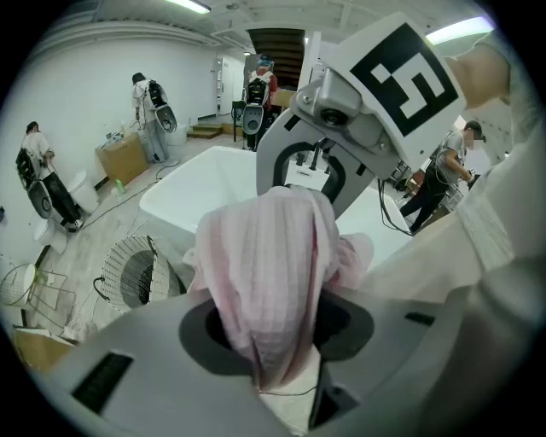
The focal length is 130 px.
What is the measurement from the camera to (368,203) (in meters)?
0.834

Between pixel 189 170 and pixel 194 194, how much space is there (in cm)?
15.8

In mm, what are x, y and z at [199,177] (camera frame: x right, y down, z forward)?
(-514, -279, 793)

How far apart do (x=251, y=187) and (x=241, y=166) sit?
7.09 inches

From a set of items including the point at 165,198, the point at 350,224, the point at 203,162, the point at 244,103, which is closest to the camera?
the point at 165,198

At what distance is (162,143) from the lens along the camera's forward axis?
1.633 m

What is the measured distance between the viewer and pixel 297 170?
2.828ft

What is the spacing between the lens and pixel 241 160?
0.913 m

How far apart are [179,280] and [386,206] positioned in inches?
62.07

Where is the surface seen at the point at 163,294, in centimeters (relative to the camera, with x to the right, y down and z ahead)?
(-50.2, 35.1, 42.6)

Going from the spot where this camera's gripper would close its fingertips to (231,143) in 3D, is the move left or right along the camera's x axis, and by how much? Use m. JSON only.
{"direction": "left", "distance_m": 0.906}

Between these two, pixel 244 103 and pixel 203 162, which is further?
pixel 244 103

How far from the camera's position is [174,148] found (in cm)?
213.7

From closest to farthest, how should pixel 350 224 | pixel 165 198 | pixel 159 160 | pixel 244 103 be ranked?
pixel 165 198, pixel 350 224, pixel 159 160, pixel 244 103

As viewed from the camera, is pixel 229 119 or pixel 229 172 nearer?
pixel 229 172

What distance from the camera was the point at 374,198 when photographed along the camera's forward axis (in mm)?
815

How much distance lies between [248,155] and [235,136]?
2163mm

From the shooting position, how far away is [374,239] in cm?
81.1

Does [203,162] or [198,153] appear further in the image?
[198,153]

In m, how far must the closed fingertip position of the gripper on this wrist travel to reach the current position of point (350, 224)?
1.035

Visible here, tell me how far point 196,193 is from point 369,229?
1283 millimetres

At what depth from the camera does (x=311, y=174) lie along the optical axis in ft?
2.795

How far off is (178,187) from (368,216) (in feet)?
4.278

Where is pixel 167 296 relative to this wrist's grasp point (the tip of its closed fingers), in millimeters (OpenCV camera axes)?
(-515, 323, 343)

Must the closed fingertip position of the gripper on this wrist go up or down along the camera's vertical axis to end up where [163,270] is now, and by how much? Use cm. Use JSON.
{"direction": "down", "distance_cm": 19.6}

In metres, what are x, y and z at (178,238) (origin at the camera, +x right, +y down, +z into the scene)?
(-0.411, 0.090, 0.479)

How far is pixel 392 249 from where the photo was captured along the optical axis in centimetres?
67.3
